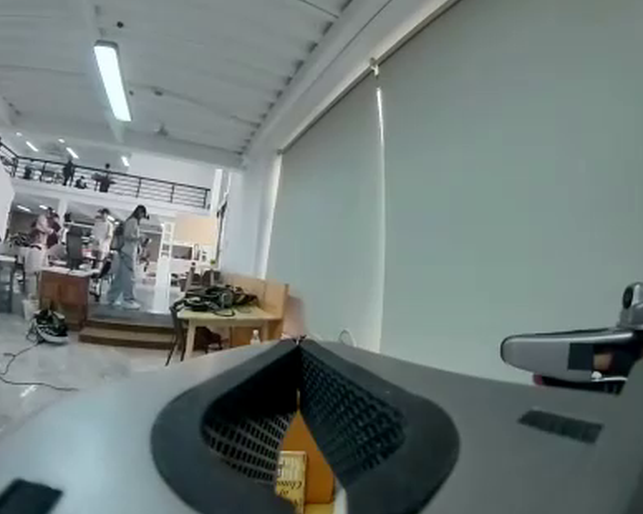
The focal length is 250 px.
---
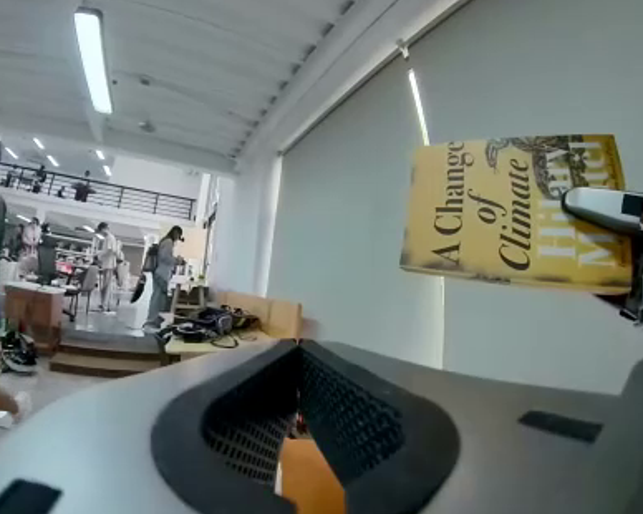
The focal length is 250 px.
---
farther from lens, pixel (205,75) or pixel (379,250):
pixel (205,75)
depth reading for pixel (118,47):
118 cm
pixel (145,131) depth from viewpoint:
239 cm
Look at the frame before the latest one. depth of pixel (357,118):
162 cm
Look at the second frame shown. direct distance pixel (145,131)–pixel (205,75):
138 cm
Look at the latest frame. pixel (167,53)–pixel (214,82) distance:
49 cm
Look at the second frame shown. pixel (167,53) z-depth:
137 cm
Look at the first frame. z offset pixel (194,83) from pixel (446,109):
87 cm
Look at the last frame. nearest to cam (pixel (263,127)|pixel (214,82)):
pixel (214,82)
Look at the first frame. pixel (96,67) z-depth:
140 cm
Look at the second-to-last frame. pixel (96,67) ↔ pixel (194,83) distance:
103 cm
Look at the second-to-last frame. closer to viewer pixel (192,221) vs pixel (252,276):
pixel (252,276)
